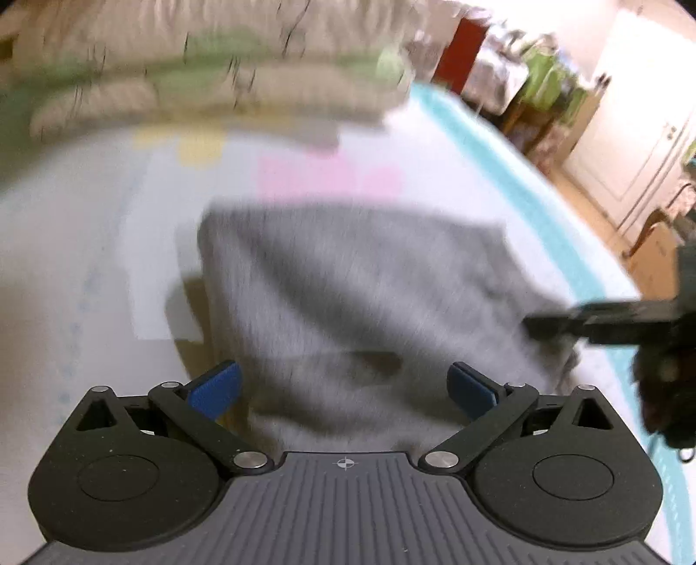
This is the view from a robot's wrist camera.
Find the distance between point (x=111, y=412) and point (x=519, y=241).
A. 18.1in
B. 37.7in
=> A
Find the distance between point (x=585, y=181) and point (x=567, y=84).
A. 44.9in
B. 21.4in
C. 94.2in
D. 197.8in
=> A
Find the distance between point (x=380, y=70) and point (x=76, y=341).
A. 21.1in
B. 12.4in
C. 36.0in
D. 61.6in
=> A
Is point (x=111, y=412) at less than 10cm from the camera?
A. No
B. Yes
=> B
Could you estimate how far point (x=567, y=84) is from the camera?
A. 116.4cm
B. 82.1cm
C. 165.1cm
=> A
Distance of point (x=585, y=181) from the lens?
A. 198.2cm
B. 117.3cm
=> A
